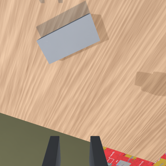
The end effector reaches the block at (69, 39) with its fingertips after moving 10 millimeters to the left, 55 millimeters up and 181 millimeters forward.
